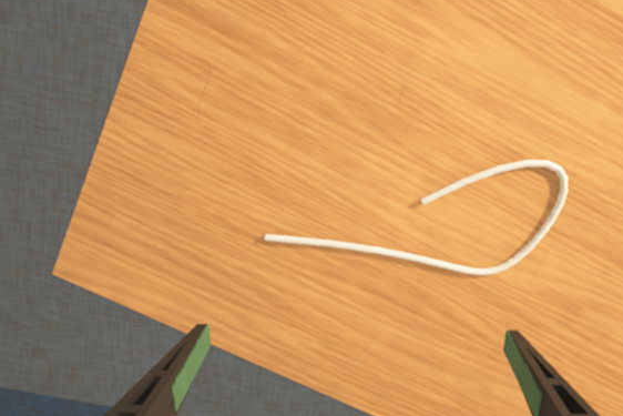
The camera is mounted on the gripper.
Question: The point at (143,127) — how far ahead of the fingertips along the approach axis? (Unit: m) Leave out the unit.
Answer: 0.116

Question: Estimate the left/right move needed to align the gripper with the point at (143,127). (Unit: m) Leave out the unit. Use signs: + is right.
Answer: -0.127

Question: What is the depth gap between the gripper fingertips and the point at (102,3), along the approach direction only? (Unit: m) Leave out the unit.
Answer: 0.120

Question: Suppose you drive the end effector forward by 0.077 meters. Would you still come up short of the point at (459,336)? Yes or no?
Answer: yes

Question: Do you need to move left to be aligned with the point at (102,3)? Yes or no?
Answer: yes

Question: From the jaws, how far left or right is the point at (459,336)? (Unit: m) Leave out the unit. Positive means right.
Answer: 0.068

